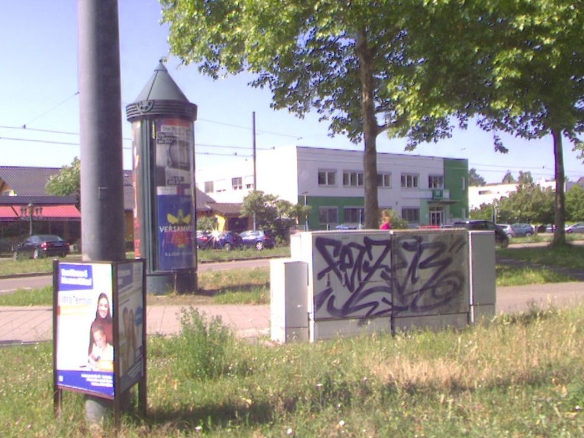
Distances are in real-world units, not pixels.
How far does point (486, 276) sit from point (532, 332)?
936 millimetres

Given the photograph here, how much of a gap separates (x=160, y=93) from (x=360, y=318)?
8752 millimetres

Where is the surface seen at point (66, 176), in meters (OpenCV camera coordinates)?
(-18.20, -3.25, 51.96)

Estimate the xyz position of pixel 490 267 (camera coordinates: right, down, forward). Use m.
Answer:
(2.73, 0.64, 9.27)

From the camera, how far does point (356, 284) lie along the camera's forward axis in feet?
28.3

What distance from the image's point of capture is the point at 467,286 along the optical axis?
9208 millimetres

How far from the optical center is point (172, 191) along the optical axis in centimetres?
1526

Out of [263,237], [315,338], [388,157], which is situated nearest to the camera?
[315,338]

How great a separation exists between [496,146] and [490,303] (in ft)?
47.9

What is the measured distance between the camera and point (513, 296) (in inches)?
556

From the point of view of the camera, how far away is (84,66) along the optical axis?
4.52 m

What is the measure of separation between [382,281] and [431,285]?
747 mm

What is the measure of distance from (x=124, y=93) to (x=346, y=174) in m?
73.0

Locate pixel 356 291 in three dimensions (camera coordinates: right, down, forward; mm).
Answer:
(839, 903, 8616)

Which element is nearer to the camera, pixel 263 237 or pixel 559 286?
pixel 559 286

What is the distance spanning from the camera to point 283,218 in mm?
51538

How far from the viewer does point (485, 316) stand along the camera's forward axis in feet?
30.3

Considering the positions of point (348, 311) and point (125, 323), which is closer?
point (125, 323)

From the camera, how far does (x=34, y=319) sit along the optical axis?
11.5 metres

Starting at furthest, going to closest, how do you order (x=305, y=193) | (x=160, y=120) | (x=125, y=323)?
(x=305, y=193) > (x=160, y=120) > (x=125, y=323)

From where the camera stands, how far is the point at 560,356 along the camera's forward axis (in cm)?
683

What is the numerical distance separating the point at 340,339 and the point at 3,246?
3978 cm
